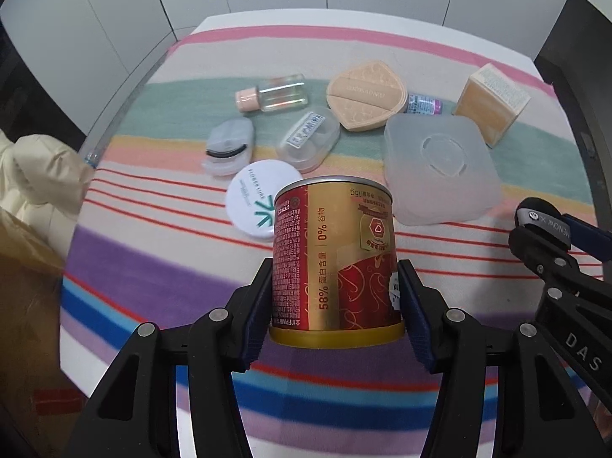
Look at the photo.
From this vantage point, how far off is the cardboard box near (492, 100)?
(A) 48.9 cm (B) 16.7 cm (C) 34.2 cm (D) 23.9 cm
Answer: B
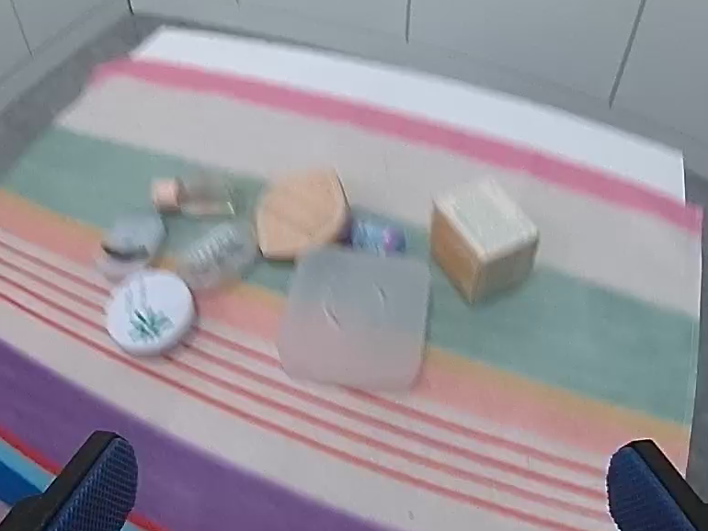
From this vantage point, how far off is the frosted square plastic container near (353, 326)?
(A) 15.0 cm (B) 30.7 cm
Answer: B
